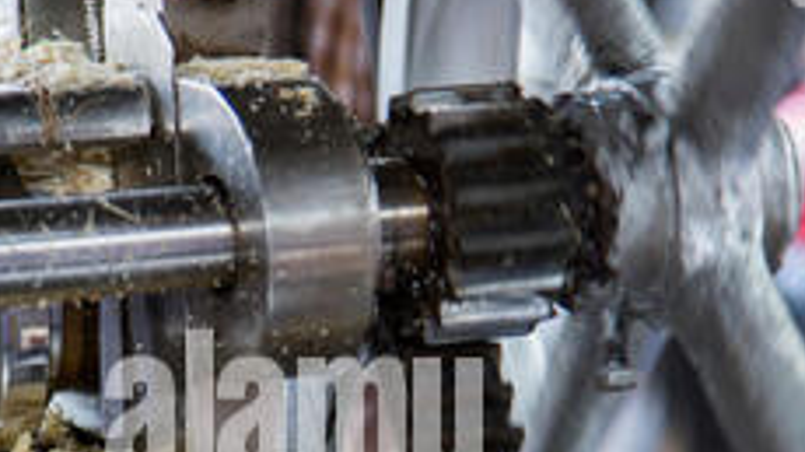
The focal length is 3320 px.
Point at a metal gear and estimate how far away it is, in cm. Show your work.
Position in the image: (502, 208)
Endpoints: (467, 89), (537, 324)
Apparent size = √((537 − 467)² + (324 − 89)²) = 245 px
Real size ≈ 7.6 cm
Distance from the camera = focal length × real size / apparent size = 3320 × 7.6 / 245 = 103.0 cm
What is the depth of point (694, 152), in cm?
113.5
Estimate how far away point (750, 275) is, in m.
1.152
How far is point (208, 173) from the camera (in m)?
1.030
